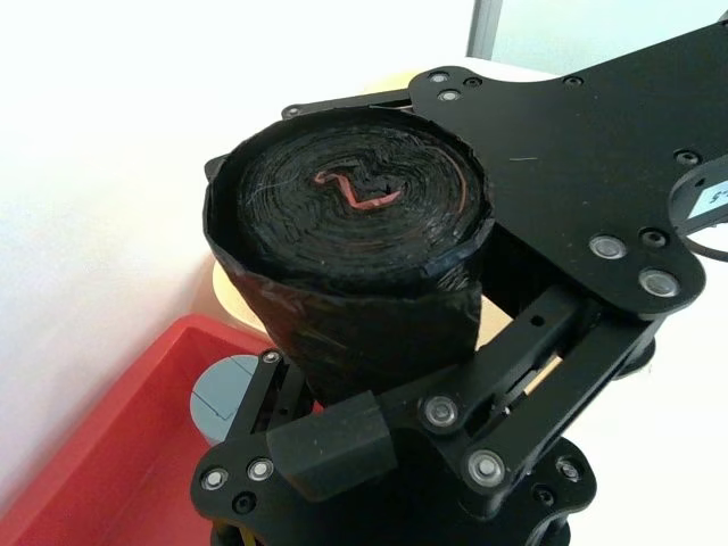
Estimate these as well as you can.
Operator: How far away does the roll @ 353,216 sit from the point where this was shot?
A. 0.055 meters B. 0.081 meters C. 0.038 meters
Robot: B
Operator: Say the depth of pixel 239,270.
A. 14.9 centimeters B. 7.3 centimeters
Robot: B
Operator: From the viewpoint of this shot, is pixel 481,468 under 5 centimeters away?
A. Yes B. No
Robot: B
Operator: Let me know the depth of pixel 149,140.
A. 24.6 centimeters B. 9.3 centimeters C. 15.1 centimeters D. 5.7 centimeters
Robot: A
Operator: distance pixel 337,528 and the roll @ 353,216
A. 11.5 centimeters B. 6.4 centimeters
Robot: B
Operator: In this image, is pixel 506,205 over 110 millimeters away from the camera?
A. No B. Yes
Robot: A
